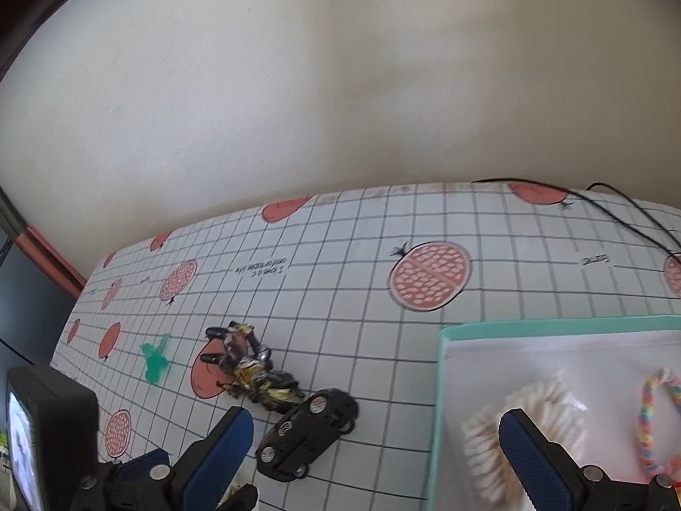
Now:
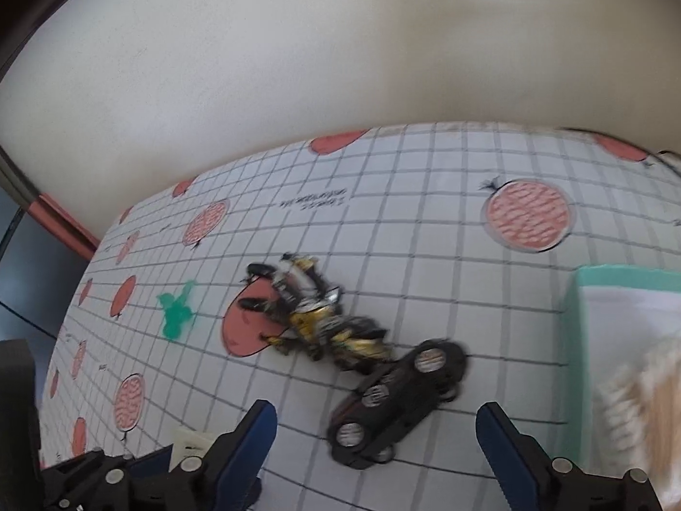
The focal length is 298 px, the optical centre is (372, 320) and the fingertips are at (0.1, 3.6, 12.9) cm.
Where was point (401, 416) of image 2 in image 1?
[303, 443]
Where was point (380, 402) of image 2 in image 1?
[286, 433]
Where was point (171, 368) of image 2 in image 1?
[152, 406]
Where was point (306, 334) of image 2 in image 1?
[245, 384]
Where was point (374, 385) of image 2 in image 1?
[286, 420]
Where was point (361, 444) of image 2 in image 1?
[273, 461]
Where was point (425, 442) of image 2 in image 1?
[331, 463]
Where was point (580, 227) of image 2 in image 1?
[476, 282]
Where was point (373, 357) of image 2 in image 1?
[287, 401]
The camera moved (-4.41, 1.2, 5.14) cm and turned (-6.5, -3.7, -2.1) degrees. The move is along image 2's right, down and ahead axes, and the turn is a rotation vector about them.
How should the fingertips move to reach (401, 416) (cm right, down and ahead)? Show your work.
Same point in image 1: (303, 443)
Lens distortion: too large to triangulate
Depth by eye ≈ 11.9 cm
Right of the camera ≈ 1.2 cm
Down from the camera ≈ 4.0 cm
From the fingertips = (right, down, depth) − fingertips = (1.2, 4.0, 11.9) − (0.1, 3.6, 12.9) = (1.1, 0.4, -1.0) cm
If I closed now, would that point be between the fingertips? yes
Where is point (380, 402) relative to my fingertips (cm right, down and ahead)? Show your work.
Same point in image 1: (286, 433)
Lens distortion: too large to triangulate
Depth by eye ≈ 11.4 cm
Right of the camera = (x − centre x) × depth ÷ focal length = (380 − 372) × 11.4 ÷ 298 = 0.3 cm
Down from the camera = (y − centre y) × depth ÷ focal length = (402 − 320) × 11.4 ÷ 298 = 3.1 cm
From the fingertips = (right, down, depth) − fingertips = (0.3, 3.1, 11.4) − (0.1, 3.6, 12.9) = (0.2, -0.5, -1.5) cm
If I closed now, would that point be between the fingertips? yes
